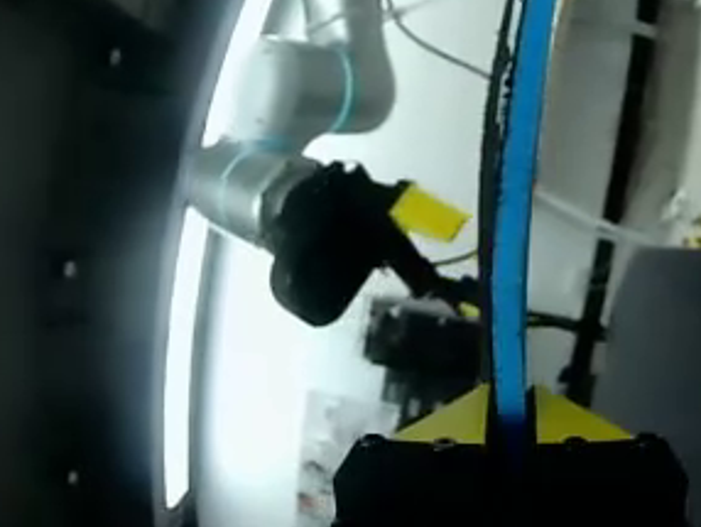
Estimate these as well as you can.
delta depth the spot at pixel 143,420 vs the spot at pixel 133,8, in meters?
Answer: Close to 1.02 m.
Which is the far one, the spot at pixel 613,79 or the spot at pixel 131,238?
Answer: The spot at pixel 131,238 is farther.
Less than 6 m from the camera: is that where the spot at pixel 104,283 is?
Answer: yes
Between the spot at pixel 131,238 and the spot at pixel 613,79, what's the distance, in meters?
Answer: 3.29 m or so.
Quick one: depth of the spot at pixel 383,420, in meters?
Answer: Maybe 2.92 m.
